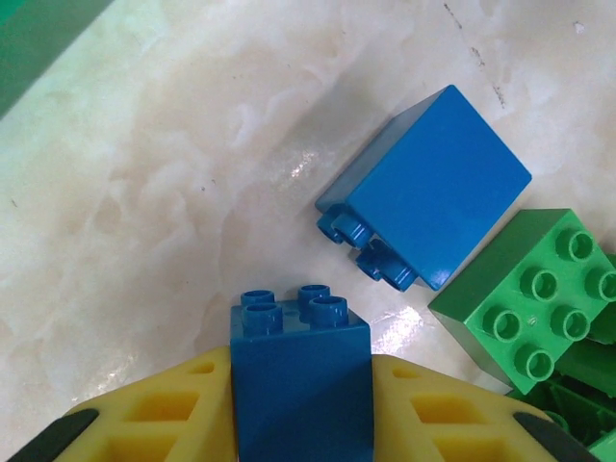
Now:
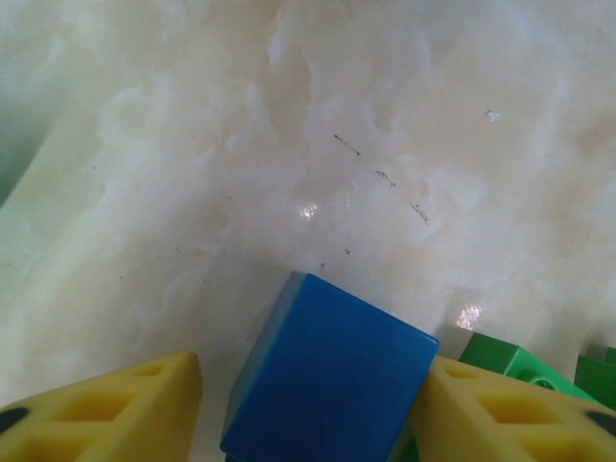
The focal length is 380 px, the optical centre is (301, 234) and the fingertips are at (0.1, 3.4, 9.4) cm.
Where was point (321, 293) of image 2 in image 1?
[456, 102]
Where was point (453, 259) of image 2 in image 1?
[516, 143]
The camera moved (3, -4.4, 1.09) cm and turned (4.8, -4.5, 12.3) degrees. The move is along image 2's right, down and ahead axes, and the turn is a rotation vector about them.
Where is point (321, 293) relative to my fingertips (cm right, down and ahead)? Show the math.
In image 1: (456, 102)
Lens distortion: small
Corrected for the turn = (456, 102) rotated by (-4.8, 4.5, -12.3) degrees = (458, 100)
Shift in y = 100 - 293 = -193 px
Pixels from centre = 100 - 234 = -134 px
Depth = (focal length * move down - pixels from centre * move ahead) / shift = (380 * (-4.4) - (-134) * 1.09) / (-193) = (-1672 - (-146.06)) / (-193) = -1525.94 / (-193) = 7.9 cm
Right of the camera = (x - centre x) * depth / focal length = (321 - 301) * 7.9 / 380 = 0.4 cm
Down from the camera = (y - centre y) * depth / focal length = (293 - 234) * 7.9 / 380 = 1.2 cm
From the fingertips = (right, down, depth) - fingertips = (0.4, 1.2, 7.9) - (0.1, 3.4, 9.4) = (0.3, -2.2, -1.5) cm
If I closed now, would that point be between the fingertips? no
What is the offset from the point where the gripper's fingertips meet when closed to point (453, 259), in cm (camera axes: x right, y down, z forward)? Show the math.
In image 1: (516, 143)
Lens distortion: small
Corrected for the turn = (516, 143) rotated by (-4.8, 4.5, -12.3) degrees = (530, 125)
Shift in y = 125 - 259 = -134 px
Pixels from centre = 125 - 234 = -109 px
Depth = (focal length * move down - pixels from centre * move ahead) / shift = (380 * (-4.4) - (-109) * 1.09) / (-134) = (-1672 - (-118.81)) / (-134) = -1553.19 / (-134) = 11.6 cm
Right of the camera = (x - centre x) * depth / focal length = (453 - 301) * 11.6 / 380 = 4.6 cm
Down from the camera = (y - centre y) * depth / focal length = (259 - 234) * 11.6 / 380 = 0.8 cm
From the fingertips = (right, down, depth) - fingertips = (4.6, 0.8, 11.6) - (0.1, 3.4, 9.4) = (4.5, -2.6, 2.2) cm
If I closed now, would that point be between the fingertips? no
